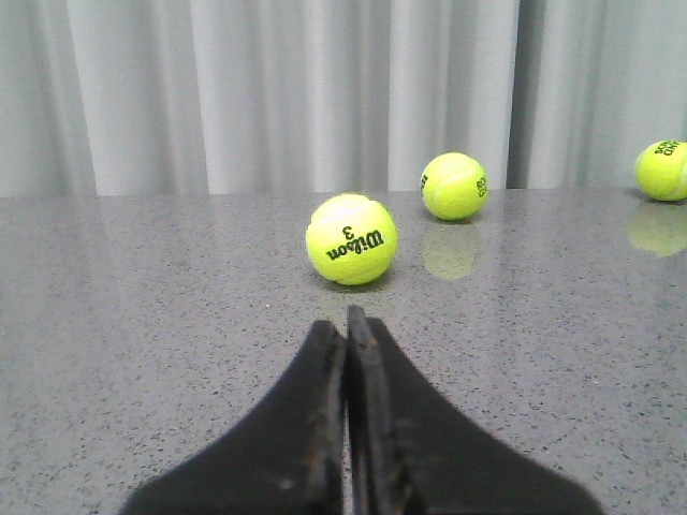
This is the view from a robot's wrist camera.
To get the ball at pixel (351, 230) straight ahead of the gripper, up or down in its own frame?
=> down
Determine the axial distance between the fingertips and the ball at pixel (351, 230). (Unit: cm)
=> about 24.1 centimeters
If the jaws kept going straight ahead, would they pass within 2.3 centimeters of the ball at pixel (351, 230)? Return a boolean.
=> false
